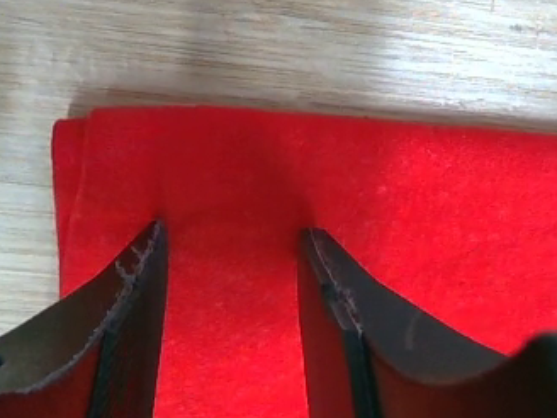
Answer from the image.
Operator: Tell me the distance between the spot at pixel x=129, y=133 and the spot at pixel x=252, y=175. In cm, please. Answer in a sentence.
Robot: The Euclidean distance from the spot at pixel x=129, y=133 to the spot at pixel x=252, y=175 measures 2.8 cm.
Operator: How far is the spot at pixel x=129, y=133 from me, looking through this camera? In cm, please. Answer in a sentence.
Robot: The image puts the spot at pixel x=129, y=133 at a depth of 14.0 cm.
Operator: So how far is the spot at pixel x=505, y=89 from the spot at pixel x=311, y=121? In cm, please. Answer in a sentence.
Robot: The spot at pixel x=505, y=89 and the spot at pixel x=311, y=121 sit about 4.3 cm from each other.
Operator: Depth estimate for the spot at pixel x=311, y=121, please. In cm, please. Answer in a sentence.
Robot: The camera is separated from the spot at pixel x=311, y=121 by 14.2 cm.
Operator: Please report the distance between the lens and the spot at pixel x=539, y=94. In cm, please. Answer in a sentence.
Robot: The camera depth at the spot at pixel x=539, y=94 is 14.6 cm.
Operator: Camera distance of the spot at pixel x=243, y=299? In cm, please. Answer in a sentence.
Robot: The z-distance from the camera to the spot at pixel x=243, y=299 is 16.2 cm.
